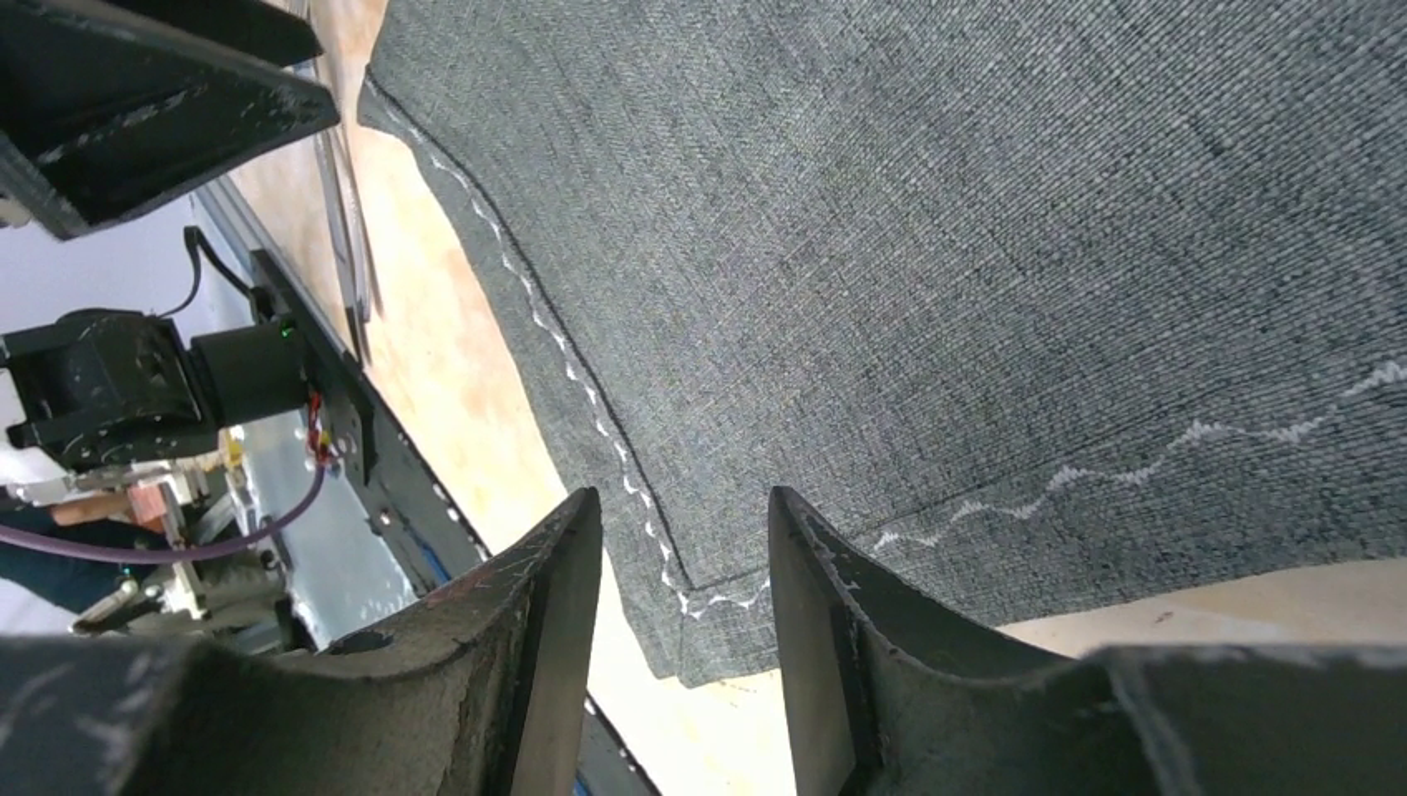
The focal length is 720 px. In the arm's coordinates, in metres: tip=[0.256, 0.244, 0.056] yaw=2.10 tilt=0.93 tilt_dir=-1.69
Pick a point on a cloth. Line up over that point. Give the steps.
Cloth: at (944, 264)
Spot straight below the gripper: (813, 444)
Error right in the image ≈ 0.029 m
Error up in the image ≈ 0.048 m
Image right, in the arm's axes = (cos(yaw), sin(yaw)) = (cos(2.10), sin(2.10)) = (-0.505, 0.863)
Image up, in the arm's axes = (-sin(yaw), cos(yaw)) = (-0.863, -0.505)
Move = error right × image right + error up × image up = 0.029 × (-0.505, 0.863) + 0.048 × (-0.863, -0.505) = (-0.056, 0.001) m
Target = tip + move = (0.256, 0.244) + (-0.056, 0.001) = (0.200, 0.245) m
Distance to move = √((-0.056)² + 0.001²) = 0.056 m
Already lined up (within 0.02 m)? 0.056 ≥ 0.02, so no
